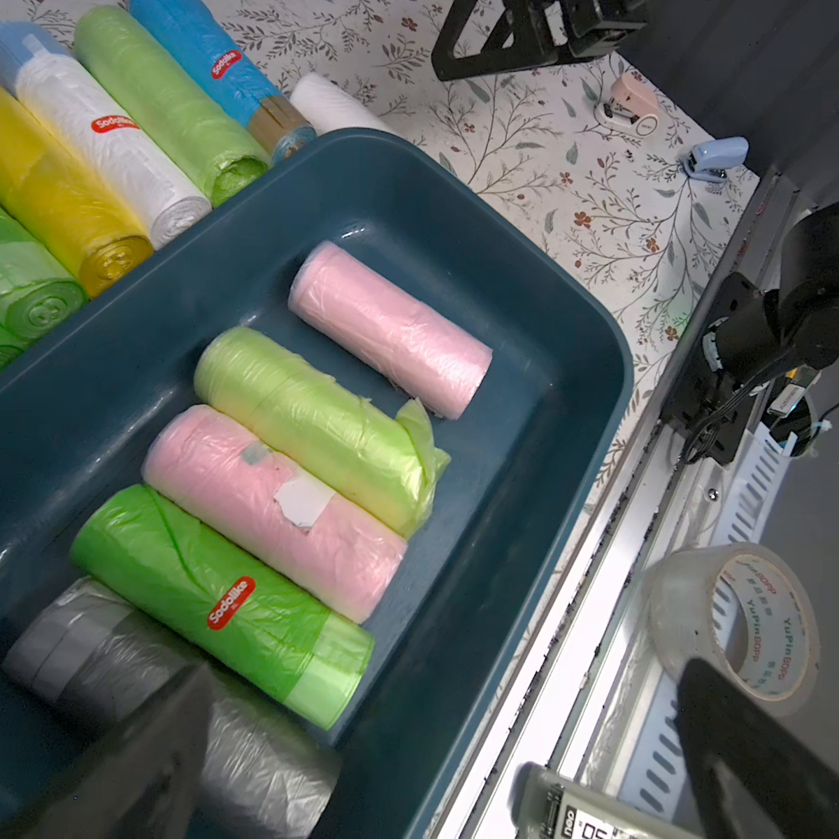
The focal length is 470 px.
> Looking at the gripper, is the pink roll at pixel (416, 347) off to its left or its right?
Going by the photo, left.
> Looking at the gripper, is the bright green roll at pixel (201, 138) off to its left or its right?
Going by the photo, left.
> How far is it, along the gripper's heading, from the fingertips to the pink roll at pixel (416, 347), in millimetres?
Still 220 millimetres.
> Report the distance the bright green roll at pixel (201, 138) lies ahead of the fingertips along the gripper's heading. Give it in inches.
About 10.8 inches.
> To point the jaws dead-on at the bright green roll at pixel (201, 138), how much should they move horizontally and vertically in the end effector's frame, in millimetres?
It's 150 millimetres left and 102 millimetres up.
